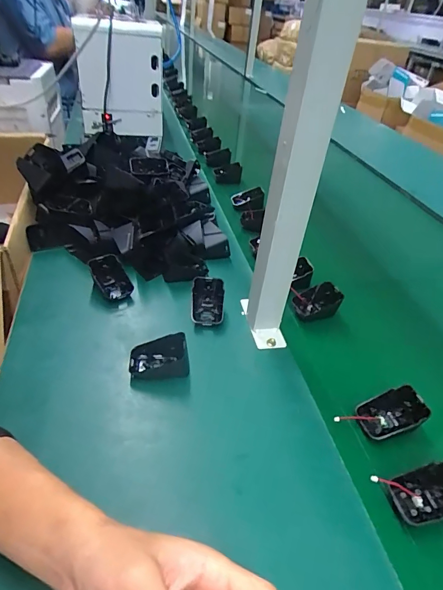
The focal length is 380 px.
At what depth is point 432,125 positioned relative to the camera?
183.9cm

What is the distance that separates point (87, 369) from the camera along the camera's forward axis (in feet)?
1.477

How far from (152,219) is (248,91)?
4.054ft

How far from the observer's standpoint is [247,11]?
2.055 m

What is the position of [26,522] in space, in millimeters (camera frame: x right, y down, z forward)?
(-132, 155, 258)

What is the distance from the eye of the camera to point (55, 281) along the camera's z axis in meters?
0.550

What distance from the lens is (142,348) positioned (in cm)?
46.3

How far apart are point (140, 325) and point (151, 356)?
0.204 feet

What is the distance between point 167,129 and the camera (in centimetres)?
108.9

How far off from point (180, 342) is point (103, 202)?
12.96 inches

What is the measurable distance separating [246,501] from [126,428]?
0.471 ft

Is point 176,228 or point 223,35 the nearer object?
point 176,228

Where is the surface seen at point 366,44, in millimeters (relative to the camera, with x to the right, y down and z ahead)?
(803, -1390, 2107)

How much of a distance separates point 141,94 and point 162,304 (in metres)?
0.611

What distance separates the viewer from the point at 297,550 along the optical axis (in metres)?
0.339

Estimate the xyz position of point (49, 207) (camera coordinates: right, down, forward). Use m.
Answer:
(-0.280, -0.142, 0.618)

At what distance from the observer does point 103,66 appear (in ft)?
2.724

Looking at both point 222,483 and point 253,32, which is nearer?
point 222,483

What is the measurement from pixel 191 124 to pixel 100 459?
100.3 centimetres

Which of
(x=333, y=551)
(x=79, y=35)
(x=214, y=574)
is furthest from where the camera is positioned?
(x=79, y=35)

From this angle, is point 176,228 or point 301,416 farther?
point 176,228

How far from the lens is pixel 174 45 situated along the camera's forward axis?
155.0 centimetres

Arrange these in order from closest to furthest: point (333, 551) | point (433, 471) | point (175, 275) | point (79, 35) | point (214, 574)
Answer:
point (214, 574) → point (333, 551) → point (433, 471) → point (175, 275) → point (79, 35)
